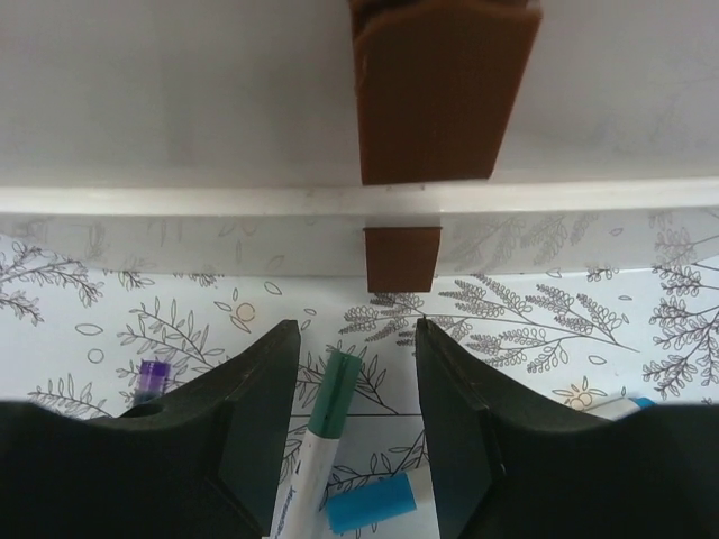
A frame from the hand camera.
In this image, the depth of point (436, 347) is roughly 11cm.
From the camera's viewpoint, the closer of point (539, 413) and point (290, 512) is point (539, 413).
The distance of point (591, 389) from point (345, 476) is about 10cm.
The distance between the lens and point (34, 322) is 18cm.
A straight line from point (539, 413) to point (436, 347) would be 4cm long.
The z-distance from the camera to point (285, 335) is 13cm.
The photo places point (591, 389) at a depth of 16cm.
